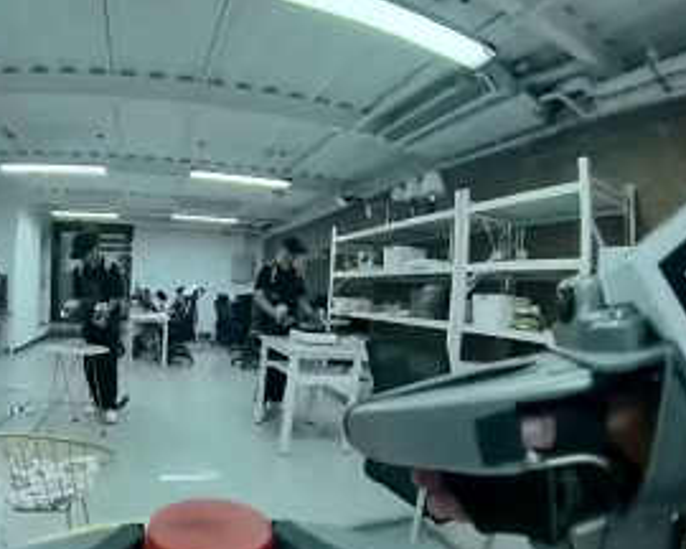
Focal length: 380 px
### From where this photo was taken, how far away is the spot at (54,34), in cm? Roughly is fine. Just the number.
202

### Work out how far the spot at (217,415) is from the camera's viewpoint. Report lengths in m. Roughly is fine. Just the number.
3.32

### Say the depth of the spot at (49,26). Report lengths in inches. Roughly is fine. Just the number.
76

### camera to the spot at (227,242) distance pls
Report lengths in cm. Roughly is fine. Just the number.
548

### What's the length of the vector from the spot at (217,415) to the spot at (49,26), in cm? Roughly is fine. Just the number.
350

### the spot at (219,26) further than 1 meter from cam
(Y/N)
Y

